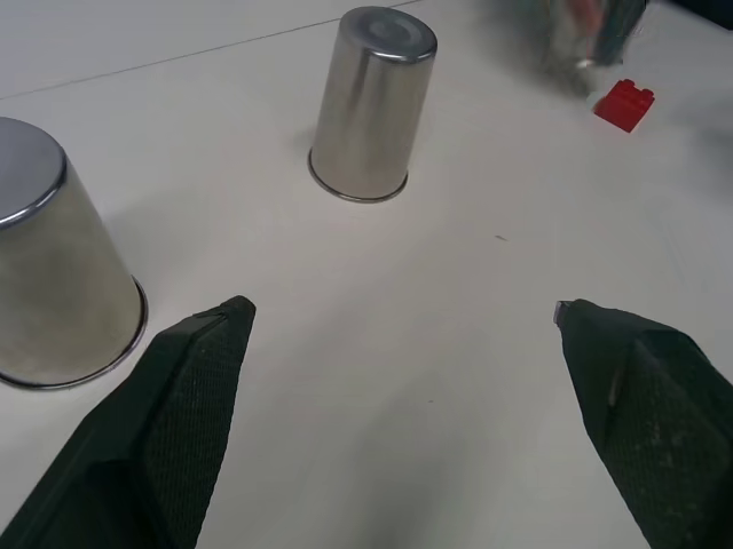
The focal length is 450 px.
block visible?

yep

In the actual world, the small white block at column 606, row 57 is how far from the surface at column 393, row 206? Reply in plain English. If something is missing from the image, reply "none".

none

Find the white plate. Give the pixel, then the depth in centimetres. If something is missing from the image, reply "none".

none

